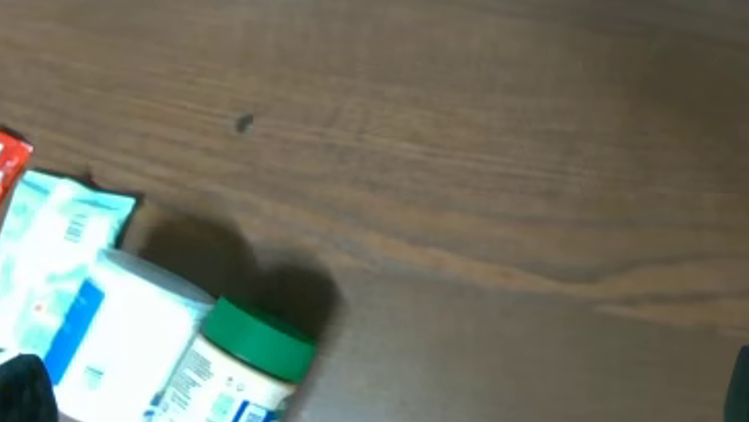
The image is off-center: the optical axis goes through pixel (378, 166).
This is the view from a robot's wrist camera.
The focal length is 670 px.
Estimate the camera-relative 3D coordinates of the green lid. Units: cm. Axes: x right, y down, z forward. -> -7.0, 9.6, 37.6
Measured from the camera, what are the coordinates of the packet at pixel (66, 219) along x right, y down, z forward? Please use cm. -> -20.7, 3.5, 44.2
